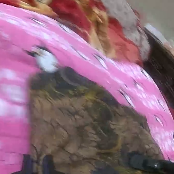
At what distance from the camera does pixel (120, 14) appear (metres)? Around 0.964 m
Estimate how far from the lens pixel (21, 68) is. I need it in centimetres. Around 19.0 cm
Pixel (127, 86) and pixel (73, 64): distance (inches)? Around 9.2 in
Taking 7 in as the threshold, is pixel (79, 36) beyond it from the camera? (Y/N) Y
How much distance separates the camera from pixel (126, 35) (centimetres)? Around 104.6 cm
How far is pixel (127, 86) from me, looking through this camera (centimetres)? Around 44.6 cm
